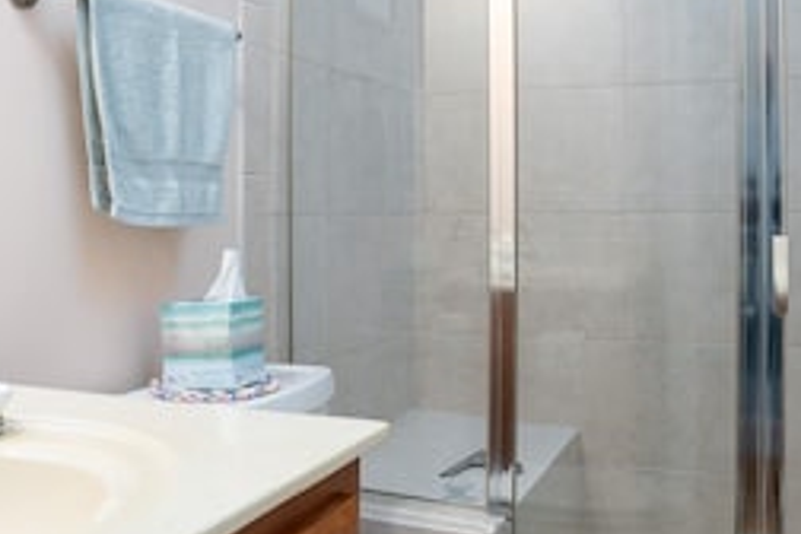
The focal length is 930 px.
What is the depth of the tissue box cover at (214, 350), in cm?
142.7
